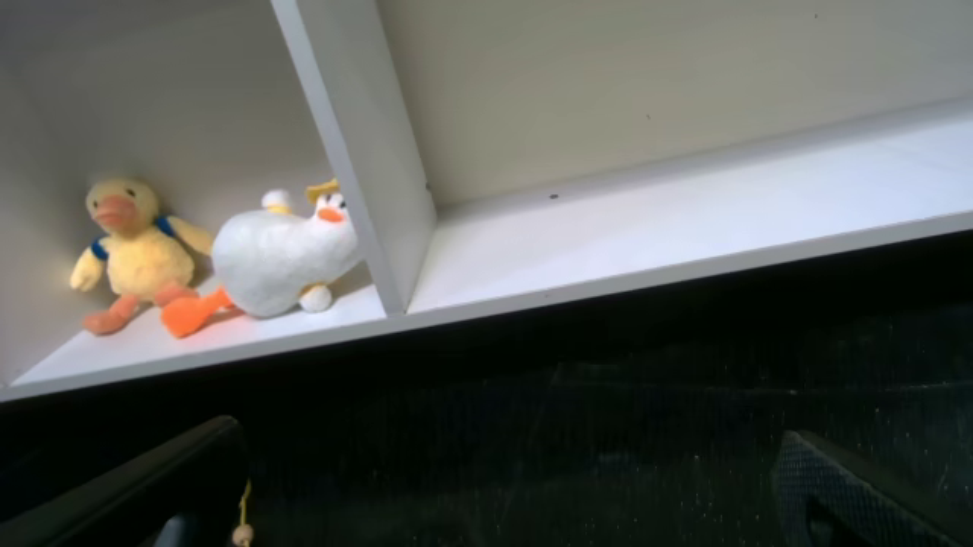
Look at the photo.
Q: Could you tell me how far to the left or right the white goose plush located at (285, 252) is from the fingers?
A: Left by 138 mm
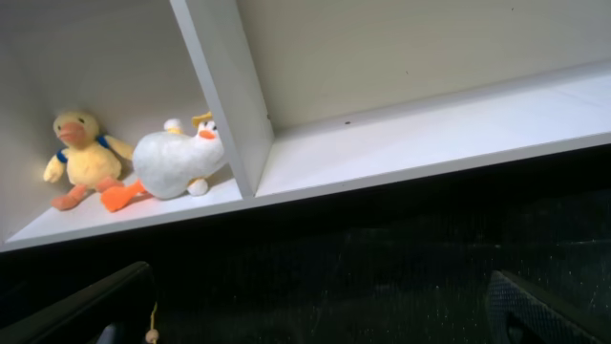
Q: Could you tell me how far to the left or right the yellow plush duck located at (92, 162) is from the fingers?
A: Left by 293 mm
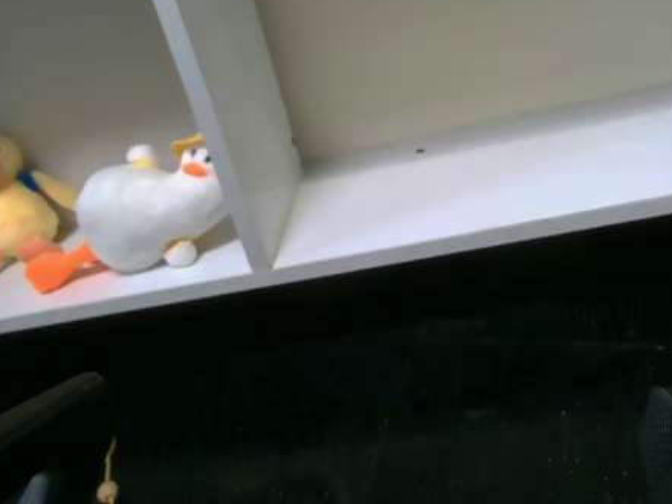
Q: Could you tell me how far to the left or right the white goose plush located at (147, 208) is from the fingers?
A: Left by 140 mm
